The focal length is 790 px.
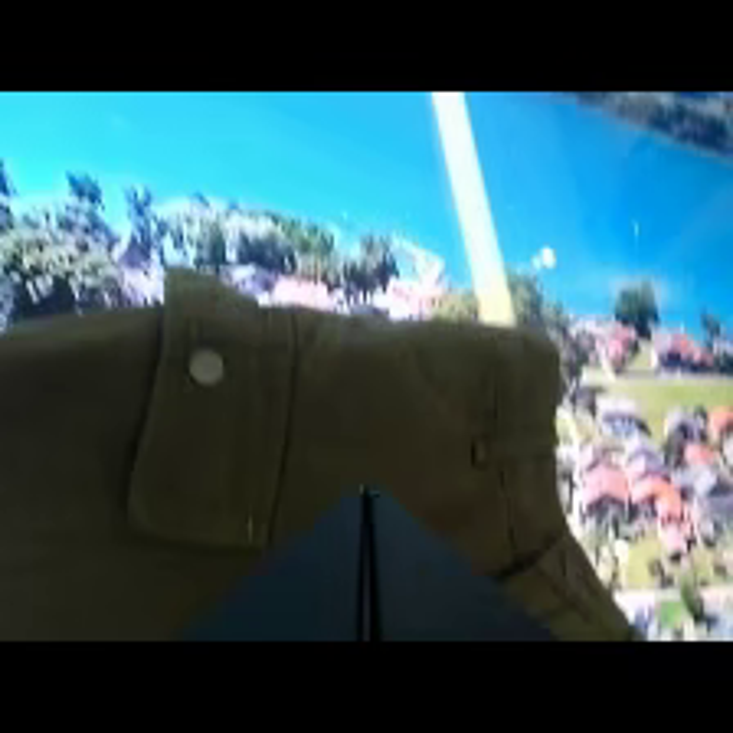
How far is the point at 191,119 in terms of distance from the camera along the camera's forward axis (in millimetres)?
430

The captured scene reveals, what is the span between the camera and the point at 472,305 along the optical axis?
0.479 metres

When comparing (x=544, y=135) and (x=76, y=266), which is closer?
(x=76, y=266)

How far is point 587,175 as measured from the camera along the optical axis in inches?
22.80

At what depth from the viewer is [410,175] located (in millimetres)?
496

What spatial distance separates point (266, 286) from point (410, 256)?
0.101m

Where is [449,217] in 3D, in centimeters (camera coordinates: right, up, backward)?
(6.8, 10.3, -49.8)

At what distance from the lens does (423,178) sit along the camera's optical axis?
0.499 metres

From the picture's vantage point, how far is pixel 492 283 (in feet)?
1.620

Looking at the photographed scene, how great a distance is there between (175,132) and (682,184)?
1.382 ft

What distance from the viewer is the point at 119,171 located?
398 mm

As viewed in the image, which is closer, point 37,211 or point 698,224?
point 37,211

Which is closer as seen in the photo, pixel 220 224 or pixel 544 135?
pixel 220 224

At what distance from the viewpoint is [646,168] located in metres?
0.617

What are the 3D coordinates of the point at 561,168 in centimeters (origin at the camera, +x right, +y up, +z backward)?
(15.8, 15.3, -56.7)

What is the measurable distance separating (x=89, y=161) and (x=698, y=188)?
489 mm

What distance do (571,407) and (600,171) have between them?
207 millimetres

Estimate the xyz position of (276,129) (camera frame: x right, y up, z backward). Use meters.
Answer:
(-0.038, 0.146, -0.456)

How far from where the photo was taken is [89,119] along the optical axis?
1.315ft

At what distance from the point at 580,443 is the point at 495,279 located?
0.114m
